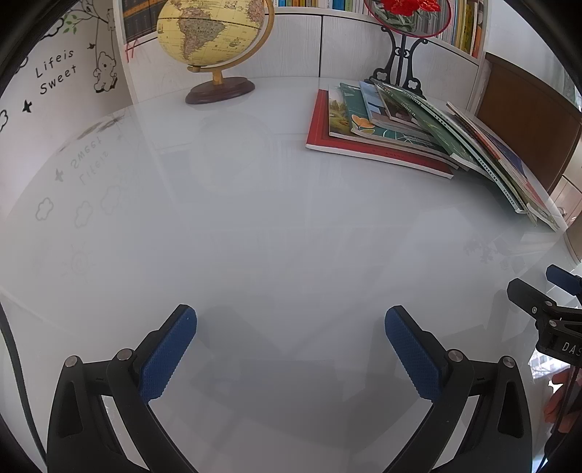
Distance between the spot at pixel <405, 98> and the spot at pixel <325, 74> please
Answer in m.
About 0.284 m apart.
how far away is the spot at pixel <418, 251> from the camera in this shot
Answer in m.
Estimated at 0.139 m.
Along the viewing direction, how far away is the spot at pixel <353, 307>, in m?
I'd estimate 0.118 m.
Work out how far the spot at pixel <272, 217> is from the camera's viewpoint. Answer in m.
0.156 m, roughly.
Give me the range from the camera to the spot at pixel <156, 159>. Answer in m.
It's about 0.211 m away.
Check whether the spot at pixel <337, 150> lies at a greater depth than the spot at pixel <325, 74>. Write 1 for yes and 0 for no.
0
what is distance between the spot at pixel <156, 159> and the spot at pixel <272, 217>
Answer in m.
Just about 0.168 m.
